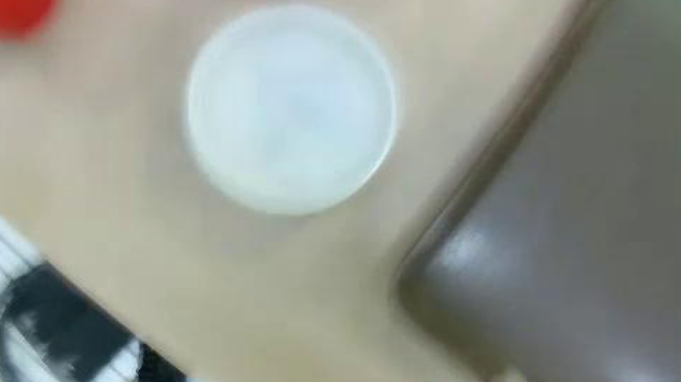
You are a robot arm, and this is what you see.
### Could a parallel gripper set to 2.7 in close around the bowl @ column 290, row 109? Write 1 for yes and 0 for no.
0

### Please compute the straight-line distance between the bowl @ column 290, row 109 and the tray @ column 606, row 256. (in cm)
Around 22.9 cm.

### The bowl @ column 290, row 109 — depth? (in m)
Around 0.307 m.

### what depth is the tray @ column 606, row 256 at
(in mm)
Somewhere near 286 mm.

